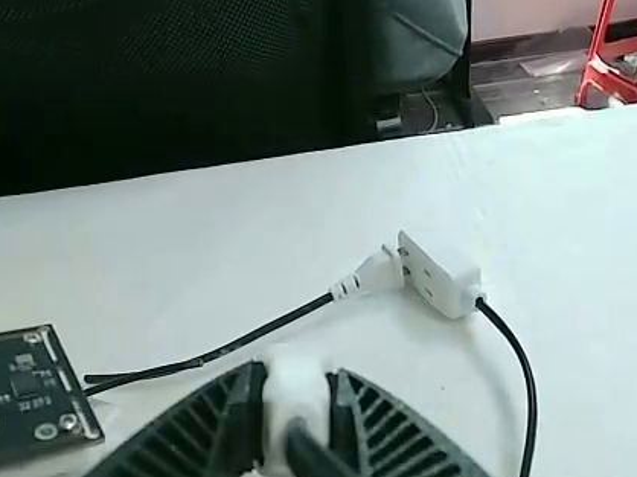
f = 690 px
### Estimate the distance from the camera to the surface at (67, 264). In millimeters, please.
The surface at (67, 264) sits about 424 mm away.

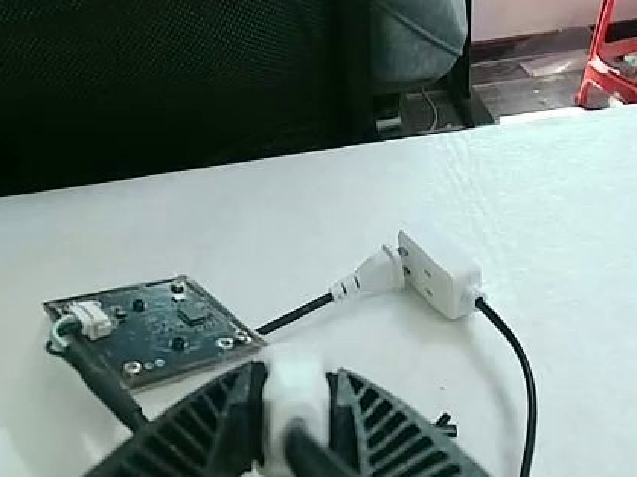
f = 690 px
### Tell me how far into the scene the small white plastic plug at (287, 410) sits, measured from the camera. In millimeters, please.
Estimated at 119 mm.

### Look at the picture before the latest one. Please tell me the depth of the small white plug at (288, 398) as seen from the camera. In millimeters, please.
120 mm.

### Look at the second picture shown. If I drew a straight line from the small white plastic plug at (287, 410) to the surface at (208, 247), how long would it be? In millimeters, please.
Roughly 306 mm in a straight line.

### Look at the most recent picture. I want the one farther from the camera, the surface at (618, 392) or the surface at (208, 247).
It would be the surface at (208, 247).

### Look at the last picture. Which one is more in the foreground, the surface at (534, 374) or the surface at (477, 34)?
The surface at (534, 374) is closest.

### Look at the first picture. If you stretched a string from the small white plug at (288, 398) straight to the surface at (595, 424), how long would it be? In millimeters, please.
~204 mm

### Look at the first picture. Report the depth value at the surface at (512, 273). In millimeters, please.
360 mm from the camera.

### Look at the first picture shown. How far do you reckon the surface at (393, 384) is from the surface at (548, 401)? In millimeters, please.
Estimated: 67 mm.

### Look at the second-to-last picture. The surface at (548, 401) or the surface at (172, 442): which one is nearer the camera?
The surface at (172, 442) sits closer.

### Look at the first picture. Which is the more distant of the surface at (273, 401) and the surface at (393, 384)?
The surface at (393, 384), I'd say.

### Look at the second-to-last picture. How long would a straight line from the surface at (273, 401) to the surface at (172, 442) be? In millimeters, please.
Approximately 22 mm.

